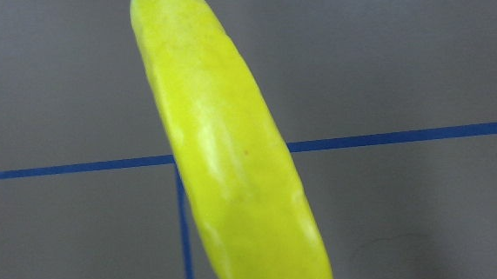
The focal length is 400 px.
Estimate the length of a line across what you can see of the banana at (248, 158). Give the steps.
True span ~ 4.0 cm
Edge pixels: (184, 182), (286, 145)
Span in the image = sqrt((286 - 184)**2 + (182 - 145)**2) = 109 px
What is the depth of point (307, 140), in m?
0.402
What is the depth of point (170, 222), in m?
0.448
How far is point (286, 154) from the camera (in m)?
0.149
